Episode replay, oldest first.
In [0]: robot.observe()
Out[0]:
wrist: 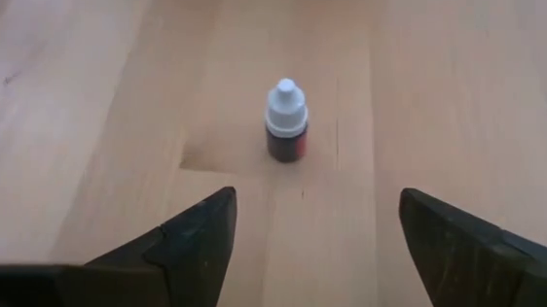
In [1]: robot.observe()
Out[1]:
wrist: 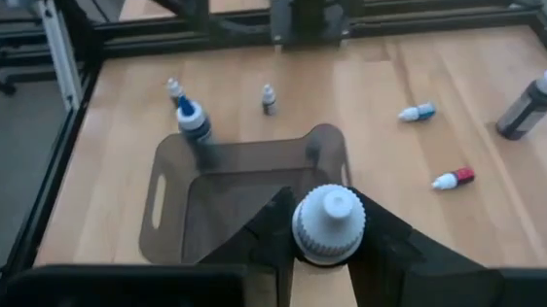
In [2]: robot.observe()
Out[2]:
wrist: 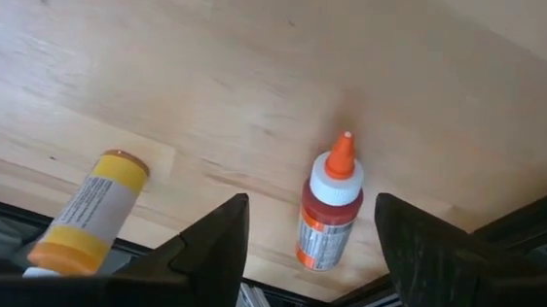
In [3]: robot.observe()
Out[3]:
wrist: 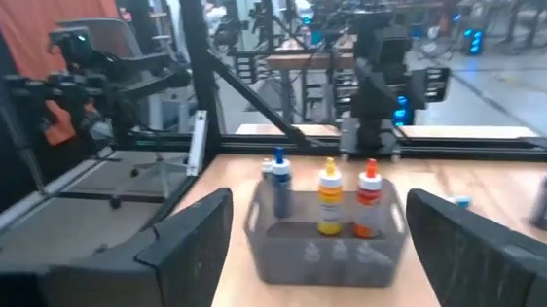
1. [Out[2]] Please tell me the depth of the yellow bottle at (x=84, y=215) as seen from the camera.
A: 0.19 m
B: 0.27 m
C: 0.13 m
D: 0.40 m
A
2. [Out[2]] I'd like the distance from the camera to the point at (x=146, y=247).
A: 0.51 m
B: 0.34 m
B
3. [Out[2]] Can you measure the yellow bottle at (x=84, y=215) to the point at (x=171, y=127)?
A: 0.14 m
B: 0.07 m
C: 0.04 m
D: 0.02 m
B
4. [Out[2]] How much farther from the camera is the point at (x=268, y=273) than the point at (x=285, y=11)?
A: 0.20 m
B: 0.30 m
A
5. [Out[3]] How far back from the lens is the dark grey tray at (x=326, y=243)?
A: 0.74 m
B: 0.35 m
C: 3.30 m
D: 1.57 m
B
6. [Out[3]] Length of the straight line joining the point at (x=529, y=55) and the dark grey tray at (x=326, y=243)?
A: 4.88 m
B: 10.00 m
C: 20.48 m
A
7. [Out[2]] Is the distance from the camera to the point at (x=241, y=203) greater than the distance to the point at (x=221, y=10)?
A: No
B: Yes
A
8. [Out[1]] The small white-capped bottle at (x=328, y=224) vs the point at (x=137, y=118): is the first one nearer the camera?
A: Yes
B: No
A
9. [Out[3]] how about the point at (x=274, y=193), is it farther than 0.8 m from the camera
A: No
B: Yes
A
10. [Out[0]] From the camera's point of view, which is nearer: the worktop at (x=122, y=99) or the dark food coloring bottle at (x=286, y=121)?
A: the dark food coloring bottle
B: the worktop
A
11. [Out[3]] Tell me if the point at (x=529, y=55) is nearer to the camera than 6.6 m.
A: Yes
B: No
A
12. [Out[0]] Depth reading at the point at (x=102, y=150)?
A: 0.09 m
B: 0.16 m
B
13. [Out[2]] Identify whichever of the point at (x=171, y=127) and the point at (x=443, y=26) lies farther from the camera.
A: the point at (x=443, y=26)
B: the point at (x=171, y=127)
B
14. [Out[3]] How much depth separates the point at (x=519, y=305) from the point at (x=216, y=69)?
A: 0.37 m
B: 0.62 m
B
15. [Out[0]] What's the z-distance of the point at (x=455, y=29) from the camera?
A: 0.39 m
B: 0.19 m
B
